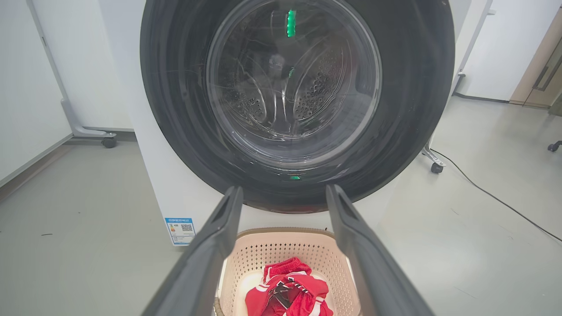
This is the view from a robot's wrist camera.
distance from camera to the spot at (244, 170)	0.441 m
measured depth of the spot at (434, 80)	0.301 m
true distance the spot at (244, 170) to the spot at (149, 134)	0.196 m
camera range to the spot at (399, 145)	0.363 m
